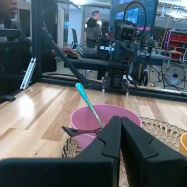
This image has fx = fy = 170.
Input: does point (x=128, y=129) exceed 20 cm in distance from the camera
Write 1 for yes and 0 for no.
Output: 0
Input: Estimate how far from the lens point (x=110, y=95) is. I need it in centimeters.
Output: approximately 72.7 cm
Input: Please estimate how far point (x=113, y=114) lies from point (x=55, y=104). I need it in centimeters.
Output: approximately 24.5 cm
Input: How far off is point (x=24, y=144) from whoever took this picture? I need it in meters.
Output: approximately 0.374 m
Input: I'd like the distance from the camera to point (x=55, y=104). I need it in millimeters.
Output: approximately 581 mm
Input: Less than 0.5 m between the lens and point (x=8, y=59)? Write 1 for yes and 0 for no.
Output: 0
